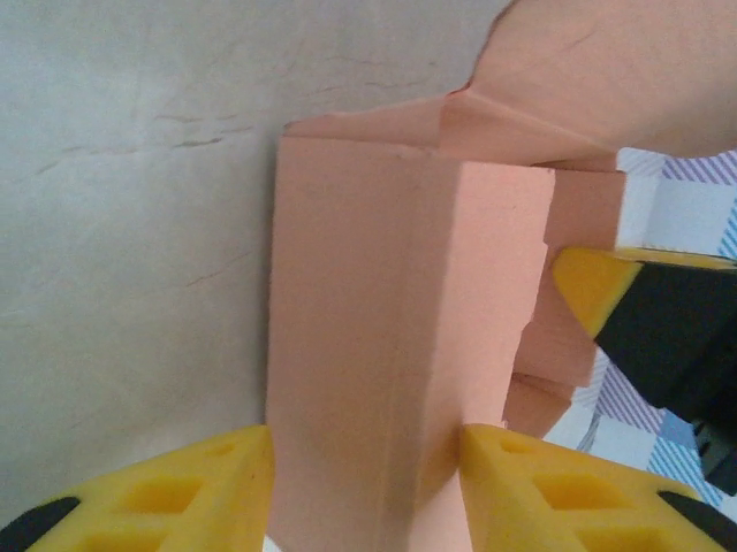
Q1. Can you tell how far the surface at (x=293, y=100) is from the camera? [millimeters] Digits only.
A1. 99

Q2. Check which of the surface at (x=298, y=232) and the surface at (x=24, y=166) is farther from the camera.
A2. surface at (x=298, y=232)

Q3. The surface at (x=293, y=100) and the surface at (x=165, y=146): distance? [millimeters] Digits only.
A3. 32

